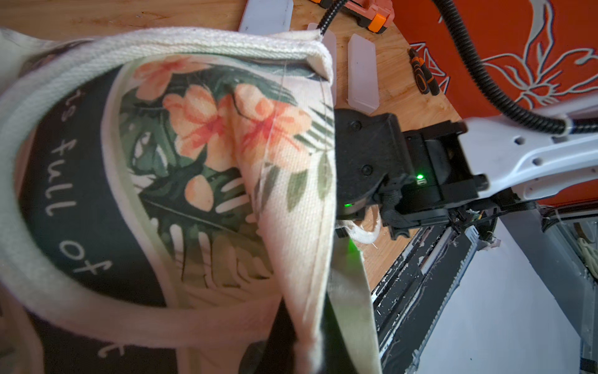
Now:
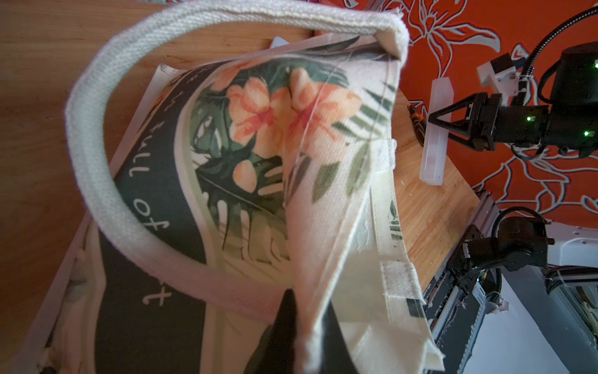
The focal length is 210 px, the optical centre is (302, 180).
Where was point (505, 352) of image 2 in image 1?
[493, 283]
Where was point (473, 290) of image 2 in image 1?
[465, 230]
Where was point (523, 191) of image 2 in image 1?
hidden
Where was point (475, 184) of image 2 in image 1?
hidden
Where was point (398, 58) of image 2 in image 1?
moved
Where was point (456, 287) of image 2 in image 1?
[449, 228]
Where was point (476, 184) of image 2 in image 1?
hidden
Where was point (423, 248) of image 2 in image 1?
hidden
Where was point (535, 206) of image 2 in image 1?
hidden
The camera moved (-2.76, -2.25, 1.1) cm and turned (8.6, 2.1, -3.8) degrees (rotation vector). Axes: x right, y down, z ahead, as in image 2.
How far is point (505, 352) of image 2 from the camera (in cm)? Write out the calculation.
Match in image 1: (493, 283)
Lens distortion: small, but non-square pixels can throw off triangulation
Depth ≈ 43.8 cm
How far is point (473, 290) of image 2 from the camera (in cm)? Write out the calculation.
Match in image 1: (465, 230)
Lens distortion: small, but non-square pixels can throw off triangulation
Depth ≈ 46.7 cm
